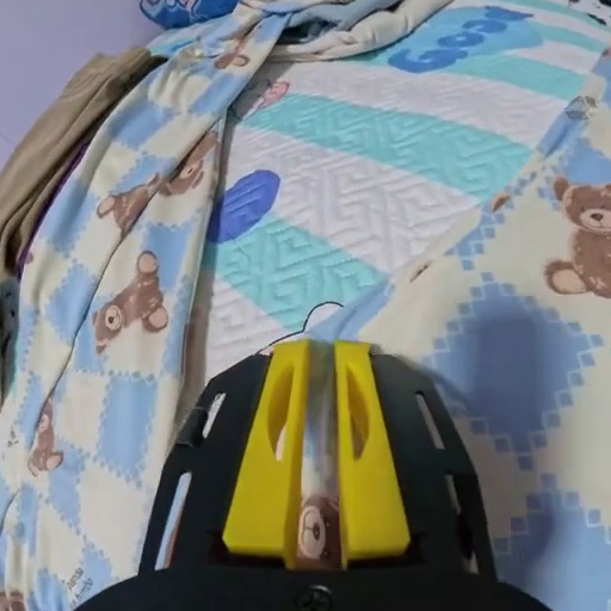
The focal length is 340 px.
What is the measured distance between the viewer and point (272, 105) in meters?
0.539

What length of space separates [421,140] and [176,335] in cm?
36.2

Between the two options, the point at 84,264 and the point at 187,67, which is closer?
the point at 84,264

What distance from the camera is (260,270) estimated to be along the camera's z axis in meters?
0.371

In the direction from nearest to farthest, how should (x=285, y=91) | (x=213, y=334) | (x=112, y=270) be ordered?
(x=213, y=334)
(x=112, y=270)
(x=285, y=91)

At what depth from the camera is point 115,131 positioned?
50.8 centimetres

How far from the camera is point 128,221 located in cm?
46.1

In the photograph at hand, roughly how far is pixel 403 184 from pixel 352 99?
22.3 centimetres

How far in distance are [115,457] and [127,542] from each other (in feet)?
0.306

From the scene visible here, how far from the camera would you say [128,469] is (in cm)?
29.3

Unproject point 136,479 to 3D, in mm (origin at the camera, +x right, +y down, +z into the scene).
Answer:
(-172, 167, 282)

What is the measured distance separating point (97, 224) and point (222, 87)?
32.3 cm

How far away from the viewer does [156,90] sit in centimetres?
55.0

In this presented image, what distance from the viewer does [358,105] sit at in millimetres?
453

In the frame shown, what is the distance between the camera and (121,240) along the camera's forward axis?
0.459 metres

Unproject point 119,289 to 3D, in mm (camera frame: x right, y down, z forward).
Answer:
(-254, -27, 424)

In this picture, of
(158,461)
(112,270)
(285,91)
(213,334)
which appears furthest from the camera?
(285,91)

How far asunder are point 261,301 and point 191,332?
0.305 feet

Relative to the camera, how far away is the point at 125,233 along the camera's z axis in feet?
1.511

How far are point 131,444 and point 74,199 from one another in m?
0.416

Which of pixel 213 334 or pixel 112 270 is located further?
pixel 112 270

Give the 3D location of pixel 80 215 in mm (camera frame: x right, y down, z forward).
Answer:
(-370, -157, 480)

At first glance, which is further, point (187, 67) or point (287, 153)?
point (187, 67)
